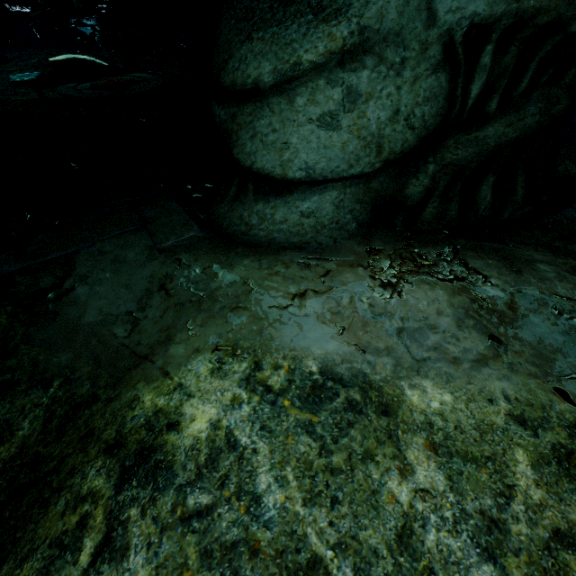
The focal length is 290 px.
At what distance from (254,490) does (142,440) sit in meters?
0.89

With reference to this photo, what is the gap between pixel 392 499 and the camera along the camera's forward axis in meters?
1.76

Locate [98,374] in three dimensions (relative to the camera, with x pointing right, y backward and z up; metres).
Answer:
(-1.77, -2.70, -0.81)

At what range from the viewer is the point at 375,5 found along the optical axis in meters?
2.48

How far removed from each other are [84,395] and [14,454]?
579 mm

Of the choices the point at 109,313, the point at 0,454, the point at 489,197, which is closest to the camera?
the point at 0,454

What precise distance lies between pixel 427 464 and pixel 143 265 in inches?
130

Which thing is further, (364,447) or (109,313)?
(109,313)

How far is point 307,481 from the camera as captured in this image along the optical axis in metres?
1.82

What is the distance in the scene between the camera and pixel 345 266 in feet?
10.4

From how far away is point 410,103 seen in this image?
2.80m

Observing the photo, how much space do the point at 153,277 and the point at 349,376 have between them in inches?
94.7

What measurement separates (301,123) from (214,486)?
3130 millimetres

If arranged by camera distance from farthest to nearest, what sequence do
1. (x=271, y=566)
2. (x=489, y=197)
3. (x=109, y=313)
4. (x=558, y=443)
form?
(x=489, y=197) → (x=109, y=313) → (x=558, y=443) → (x=271, y=566)

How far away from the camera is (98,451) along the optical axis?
2080 millimetres

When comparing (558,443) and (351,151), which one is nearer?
(558,443)

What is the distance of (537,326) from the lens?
262cm

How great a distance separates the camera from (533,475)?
1847 millimetres

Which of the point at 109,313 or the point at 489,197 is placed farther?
the point at 489,197

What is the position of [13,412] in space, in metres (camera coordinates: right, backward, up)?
(-2.36, -2.47, -1.07)

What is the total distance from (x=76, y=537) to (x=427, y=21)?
15.4 ft

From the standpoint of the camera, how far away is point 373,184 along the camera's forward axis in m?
3.37

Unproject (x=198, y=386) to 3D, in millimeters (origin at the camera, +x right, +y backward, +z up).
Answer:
(-711, -2287, -783)
